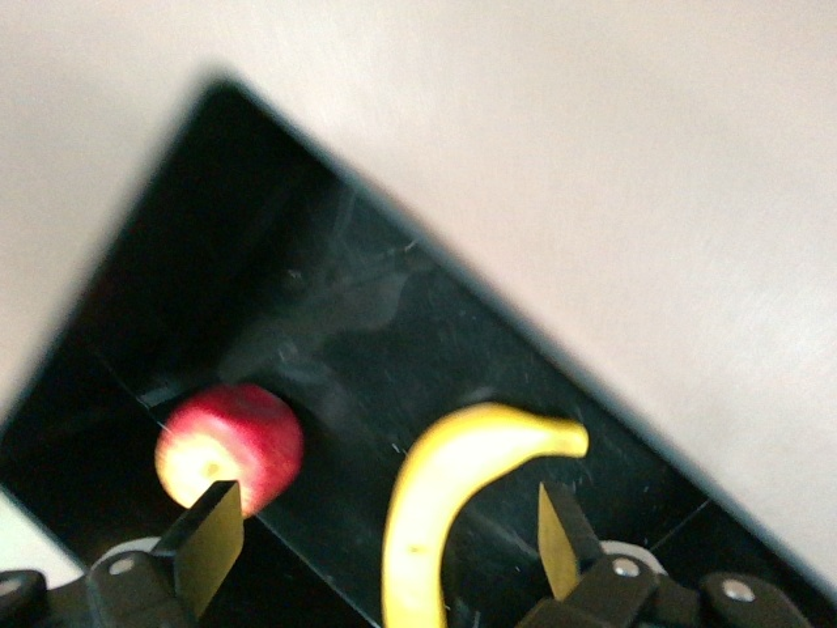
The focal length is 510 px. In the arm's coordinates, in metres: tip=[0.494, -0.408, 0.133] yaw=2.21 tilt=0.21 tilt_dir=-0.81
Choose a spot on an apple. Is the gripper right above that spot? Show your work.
Apple: at (230, 432)
Going straight down, the gripper lands at: (454, 397)
Gap right in the image: about -0.112 m
Gap up in the image: about -0.008 m
Image right, in the arm's axes = (cos(yaw), sin(yaw)) = (cos(2.21), sin(2.21)) = (-0.597, 0.803)
Image up, in the arm's axes = (-sin(yaw), cos(yaw)) = (-0.803, -0.597)
Move = gap right * image right + gap up * image up = -0.112 * (-0.597, 0.803) + (-0.008) * (-0.803, -0.597) = (0.073, -0.085) m
Target = tip + move = (0.494, -0.408) + (0.073, -0.085) = (0.567, -0.493) m
Length of the move = sqrt(0.073^2 + (-0.085)^2) = 0.112 m
Lined up (within 0.02 m)? 0.112 >= 0.02, so no
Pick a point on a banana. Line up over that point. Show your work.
Banana: at (480, 441)
Going straight down, the gripper lands at: (454, 397)
Gap right in the image: about 0.018 m
Gap up in the image: about -0.014 m
Image right, in the arm's axes = (cos(yaw), sin(yaw)) = (cos(2.21), sin(2.21)) = (-0.597, 0.803)
Image up, in the arm's axes = (-sin(yaw), cos(yaw)) = (-0.803, -0.597)
Move = gap right * image right + gap up * image up = 0.018 * (-0.597, 0.803) + (-0.014) * (-0.803, -0.597) = (0.000, 0.023) m
Target = tip + move = (0.494, -0.408) + (0.000, 0.023) = (0.494, -0.385) m
Length of the move = sqrt(0.000^2 + 0.023^2) = 0.023 m
Lined up already (within 0.02 m)? 0.023 >= 0.02, so no
